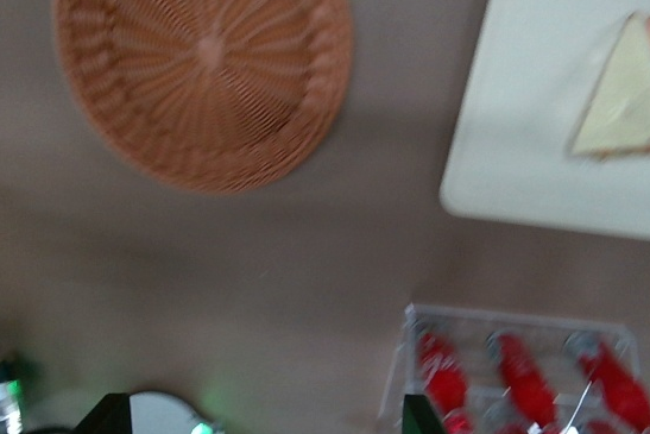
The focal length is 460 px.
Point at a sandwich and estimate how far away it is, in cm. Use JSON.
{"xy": [632, 90], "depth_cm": 50.2}
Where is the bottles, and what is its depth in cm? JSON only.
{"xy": [516, 378], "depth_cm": 58.2}
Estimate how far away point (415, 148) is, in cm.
54.4
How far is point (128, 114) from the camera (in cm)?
51.6
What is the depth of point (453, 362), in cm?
57.2
